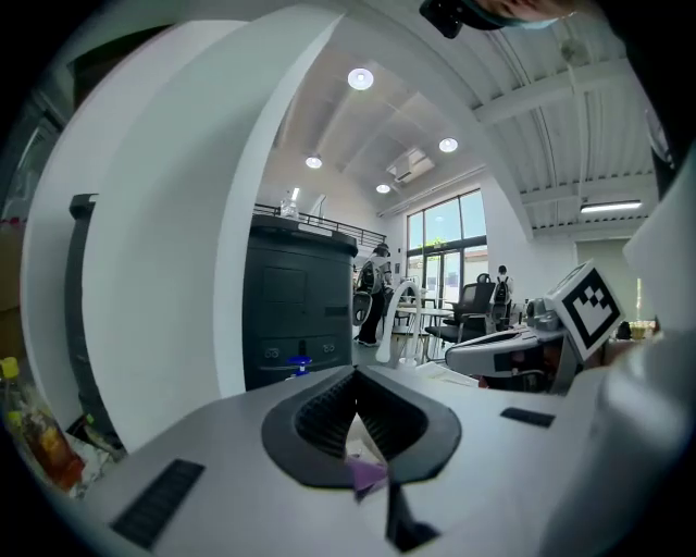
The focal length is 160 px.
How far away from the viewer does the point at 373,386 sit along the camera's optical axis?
83 mm

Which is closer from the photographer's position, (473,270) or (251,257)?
(251,257)

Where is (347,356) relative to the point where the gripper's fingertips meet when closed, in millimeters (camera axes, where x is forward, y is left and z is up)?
(617, 25, -291)

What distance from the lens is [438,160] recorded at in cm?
412.0

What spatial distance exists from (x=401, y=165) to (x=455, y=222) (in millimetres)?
2525

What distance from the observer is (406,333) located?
154.0 cm

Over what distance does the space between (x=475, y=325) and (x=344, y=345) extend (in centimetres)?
150.1

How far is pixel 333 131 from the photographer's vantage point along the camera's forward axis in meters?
3.715

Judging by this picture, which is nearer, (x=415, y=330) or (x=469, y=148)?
(x=415, y=330)

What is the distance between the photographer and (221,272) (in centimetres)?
17.0

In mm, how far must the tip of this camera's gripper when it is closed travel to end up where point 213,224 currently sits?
202

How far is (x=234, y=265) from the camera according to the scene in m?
0.249

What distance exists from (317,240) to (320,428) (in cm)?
59.5

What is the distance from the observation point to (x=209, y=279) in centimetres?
14.5

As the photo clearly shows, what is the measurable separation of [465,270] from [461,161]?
333.0 cm

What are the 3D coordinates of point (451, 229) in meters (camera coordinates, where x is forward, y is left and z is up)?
(4.845, -3.360, 1.789)

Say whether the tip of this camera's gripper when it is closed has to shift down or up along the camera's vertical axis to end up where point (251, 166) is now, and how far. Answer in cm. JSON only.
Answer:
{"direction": "up", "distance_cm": 25.7}

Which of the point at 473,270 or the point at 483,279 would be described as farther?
the point at 473,270

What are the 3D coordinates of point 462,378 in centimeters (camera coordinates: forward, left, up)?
(49.8, -42.1, -36.2)

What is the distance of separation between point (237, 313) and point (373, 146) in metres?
5.812

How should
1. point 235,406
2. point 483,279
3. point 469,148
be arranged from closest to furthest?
point 235,406
point 483,279
point 469,148

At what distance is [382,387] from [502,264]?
4.936 m

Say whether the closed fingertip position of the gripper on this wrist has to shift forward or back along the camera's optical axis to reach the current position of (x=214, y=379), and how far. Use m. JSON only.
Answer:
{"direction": "forward", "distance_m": 0.032}

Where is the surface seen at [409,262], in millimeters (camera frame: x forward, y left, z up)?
(6386, -2350, 797)

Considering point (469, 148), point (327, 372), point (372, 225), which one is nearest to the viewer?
point (327, 372)

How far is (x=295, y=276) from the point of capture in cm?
57.9

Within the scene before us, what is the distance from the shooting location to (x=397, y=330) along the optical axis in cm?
161.5
